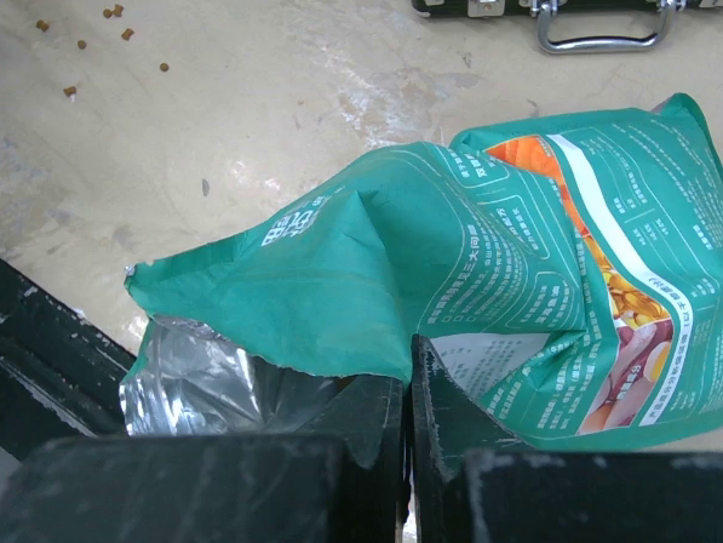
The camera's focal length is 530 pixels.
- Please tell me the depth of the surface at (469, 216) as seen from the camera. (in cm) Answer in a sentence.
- In this image, the depth of the surface at (469, 216) is roughly 16.7 cm.
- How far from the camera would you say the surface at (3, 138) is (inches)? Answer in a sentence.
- In this image, the depth of the surface at (3, 138) is roughly 19.0 in.
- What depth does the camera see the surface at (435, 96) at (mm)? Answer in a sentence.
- The surface at (435, 96) has a depth from the camera of 427 mm.
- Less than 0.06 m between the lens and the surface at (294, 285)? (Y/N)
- N
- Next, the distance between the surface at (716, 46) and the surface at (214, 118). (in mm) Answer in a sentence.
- Between the surface at (716, 46) and the surface at (214, 118), the distance is 413 mm.
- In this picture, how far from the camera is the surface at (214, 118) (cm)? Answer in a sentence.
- The estimated depth of the surface at (214, 118) from the camera is 45.4 cm.
